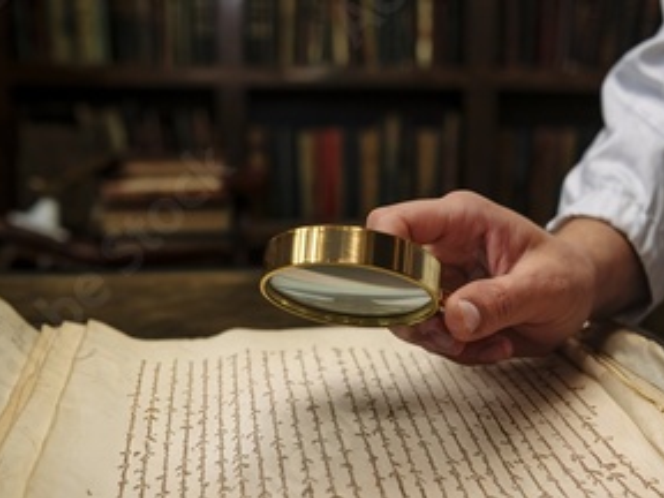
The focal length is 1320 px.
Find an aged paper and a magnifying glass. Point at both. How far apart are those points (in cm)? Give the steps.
Aged paper: pixel (353, 483), depth: about 52.0 cm
Magnifying glass: pixel (351, 277), depth: about 58.1 cm
Gap across the image: about 8.3 cm
Depth gap = 58.1 - 52.0 = 6.1 cm
Total distance = sqrt(gap across the image^2 + depth gap^2) = sqrt(8.3^2 + 6.1^2) = 10.3 cm
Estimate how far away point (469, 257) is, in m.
0.697
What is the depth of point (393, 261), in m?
0.560
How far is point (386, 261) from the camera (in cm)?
55.8
